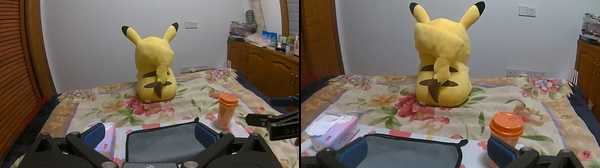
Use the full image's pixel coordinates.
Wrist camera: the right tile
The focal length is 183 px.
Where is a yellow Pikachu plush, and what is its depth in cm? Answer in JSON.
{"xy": [442, 60], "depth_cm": 65.6}
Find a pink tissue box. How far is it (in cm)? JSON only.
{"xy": [336, 133], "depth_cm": 47.6}
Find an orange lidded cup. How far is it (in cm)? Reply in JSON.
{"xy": [506, 128], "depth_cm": 35.1}
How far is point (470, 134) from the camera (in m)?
0.581
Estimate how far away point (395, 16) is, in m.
1.642
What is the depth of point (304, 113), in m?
0.676
